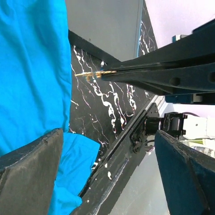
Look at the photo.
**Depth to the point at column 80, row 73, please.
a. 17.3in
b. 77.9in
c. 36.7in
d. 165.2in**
a

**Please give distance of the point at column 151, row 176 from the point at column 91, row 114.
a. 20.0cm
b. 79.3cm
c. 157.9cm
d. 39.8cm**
d

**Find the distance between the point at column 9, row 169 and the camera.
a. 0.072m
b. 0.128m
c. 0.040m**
a

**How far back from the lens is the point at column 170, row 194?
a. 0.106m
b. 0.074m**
a

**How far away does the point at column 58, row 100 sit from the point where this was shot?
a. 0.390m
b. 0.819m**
a

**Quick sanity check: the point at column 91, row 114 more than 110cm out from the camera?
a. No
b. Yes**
a

